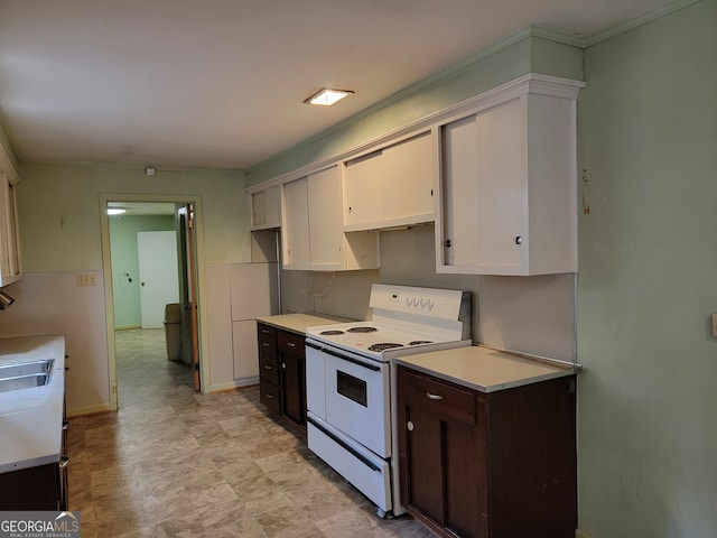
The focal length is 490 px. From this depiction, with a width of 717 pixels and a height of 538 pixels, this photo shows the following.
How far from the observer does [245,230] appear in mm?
5230

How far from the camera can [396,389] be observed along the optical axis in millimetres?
2527

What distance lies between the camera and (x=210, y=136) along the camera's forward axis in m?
3.69

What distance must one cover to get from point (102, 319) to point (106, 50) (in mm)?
3048

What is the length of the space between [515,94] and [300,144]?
2250mm

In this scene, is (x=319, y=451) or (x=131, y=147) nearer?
(x=319, y=451)

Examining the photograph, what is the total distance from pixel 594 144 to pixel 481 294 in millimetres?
948

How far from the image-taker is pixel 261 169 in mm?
4820

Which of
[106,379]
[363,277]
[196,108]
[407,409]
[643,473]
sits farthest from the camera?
[106,379]

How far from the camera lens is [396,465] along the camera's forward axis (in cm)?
254

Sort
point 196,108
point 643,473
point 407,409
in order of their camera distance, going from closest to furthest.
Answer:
point 643,473
point 407,409
point 196,108

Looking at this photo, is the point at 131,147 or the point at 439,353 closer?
the point at 439,353

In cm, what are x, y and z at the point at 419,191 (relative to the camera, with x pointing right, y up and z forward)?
(34, 43, 272)

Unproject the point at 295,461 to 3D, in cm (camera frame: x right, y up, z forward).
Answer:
(-43, -132, 339)

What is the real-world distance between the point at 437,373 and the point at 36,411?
5.40 feet

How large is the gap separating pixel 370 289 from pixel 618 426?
198cm

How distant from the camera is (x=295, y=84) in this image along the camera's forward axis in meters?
2.65

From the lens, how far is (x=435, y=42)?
84.8 inches

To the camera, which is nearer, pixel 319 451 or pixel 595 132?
pixel 595 132

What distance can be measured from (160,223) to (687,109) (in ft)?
31.6

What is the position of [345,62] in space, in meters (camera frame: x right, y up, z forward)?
(-0.06, 0.98, 2.35)

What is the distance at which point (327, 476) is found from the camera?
3143 mm

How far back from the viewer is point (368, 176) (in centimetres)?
320
